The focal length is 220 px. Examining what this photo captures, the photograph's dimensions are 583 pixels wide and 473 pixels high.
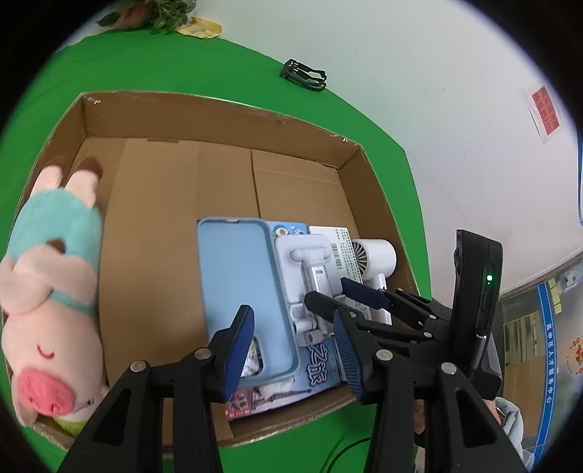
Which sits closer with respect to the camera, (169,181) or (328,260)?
(169,181)

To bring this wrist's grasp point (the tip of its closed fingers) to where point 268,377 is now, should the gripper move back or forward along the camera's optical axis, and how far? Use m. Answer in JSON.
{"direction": "forward", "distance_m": 0.030}

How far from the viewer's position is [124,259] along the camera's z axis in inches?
4.89

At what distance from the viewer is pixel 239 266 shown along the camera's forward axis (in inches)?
7.56

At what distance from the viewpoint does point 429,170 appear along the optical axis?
763mm

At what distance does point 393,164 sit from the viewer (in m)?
0.590

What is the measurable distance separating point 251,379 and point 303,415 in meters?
0.050

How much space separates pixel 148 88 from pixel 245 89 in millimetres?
215

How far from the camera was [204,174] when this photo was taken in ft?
0.824

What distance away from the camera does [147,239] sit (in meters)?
0.139

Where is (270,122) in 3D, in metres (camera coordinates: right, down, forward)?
(-0.032, -0.179, 0.269)

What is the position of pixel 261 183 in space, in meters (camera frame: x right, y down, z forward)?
(-0.043, -0.092, 0.288)

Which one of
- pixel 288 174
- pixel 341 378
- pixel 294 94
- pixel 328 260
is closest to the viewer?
pixel 341 378

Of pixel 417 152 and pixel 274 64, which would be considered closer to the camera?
pixel 274 64

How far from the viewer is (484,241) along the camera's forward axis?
98 mm

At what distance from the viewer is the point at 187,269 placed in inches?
5.88

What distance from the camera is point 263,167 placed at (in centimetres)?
30.0

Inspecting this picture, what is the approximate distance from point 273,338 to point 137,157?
0.660 ft

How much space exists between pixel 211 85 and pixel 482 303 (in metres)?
0.531

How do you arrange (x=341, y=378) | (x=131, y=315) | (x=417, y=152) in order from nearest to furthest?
(x=131, y=315)
(x=341, y=378)
(x=417, y=152)

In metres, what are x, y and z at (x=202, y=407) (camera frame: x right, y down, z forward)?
(-0.027, 0.045, 0.050)

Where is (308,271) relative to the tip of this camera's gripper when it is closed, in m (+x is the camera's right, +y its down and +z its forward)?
(0.015, -0.017, 0.087)

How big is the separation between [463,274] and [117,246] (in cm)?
22.8

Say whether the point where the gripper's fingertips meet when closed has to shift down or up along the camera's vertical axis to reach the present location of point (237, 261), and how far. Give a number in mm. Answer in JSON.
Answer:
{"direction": "up", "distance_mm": 28}

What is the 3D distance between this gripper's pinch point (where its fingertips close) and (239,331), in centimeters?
4.3

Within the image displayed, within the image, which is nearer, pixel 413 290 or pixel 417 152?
pixel 413 290

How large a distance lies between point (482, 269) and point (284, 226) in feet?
0.595
